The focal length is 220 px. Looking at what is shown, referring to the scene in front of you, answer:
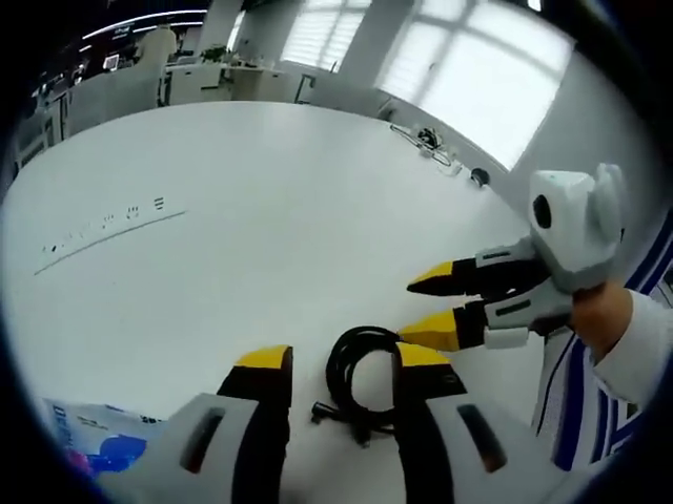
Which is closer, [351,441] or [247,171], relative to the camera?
[351,441]

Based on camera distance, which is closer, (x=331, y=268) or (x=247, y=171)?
(x=331, y=268)

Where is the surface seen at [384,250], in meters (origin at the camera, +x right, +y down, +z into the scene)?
(0.060, 0.000, 0.320)

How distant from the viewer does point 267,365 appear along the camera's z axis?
0.269 ft

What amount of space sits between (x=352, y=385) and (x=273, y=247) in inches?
6.74

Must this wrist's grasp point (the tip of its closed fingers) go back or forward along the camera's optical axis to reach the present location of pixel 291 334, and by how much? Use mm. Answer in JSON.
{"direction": "forward", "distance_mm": 64}

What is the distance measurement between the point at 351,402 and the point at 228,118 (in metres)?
0.673

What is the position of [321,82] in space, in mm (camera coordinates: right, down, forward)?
(-123, -956, 994)

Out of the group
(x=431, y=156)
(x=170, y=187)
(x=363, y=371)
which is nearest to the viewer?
(x=363, y=371)

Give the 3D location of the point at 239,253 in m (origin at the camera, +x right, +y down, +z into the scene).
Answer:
(-0.113, 0.003, 0.224)

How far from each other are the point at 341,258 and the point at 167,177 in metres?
0.299

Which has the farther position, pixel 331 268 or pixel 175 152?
pixel 175 152

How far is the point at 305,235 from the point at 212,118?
494 millimetres

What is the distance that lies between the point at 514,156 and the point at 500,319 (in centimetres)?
206.1

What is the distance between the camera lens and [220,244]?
222mm

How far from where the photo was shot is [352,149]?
22.61 inches

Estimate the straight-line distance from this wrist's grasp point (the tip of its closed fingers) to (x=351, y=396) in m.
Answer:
0.072

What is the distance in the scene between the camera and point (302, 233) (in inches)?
11.07

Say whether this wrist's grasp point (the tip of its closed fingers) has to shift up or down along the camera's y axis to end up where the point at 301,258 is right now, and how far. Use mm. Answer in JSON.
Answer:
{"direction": "up", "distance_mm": 41}

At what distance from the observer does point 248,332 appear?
6.83 inches

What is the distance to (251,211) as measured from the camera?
0.898 feet

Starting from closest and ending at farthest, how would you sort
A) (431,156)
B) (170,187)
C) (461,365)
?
(461,365), (170,187), (431,156)

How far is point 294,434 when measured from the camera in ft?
0.416

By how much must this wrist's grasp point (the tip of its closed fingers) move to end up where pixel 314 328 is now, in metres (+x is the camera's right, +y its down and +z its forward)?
(-0.024, 0.023, 0.077)

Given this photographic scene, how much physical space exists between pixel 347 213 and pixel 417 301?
0.171 meters

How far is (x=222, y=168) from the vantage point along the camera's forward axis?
314 mm

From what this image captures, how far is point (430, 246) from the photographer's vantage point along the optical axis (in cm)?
37.6
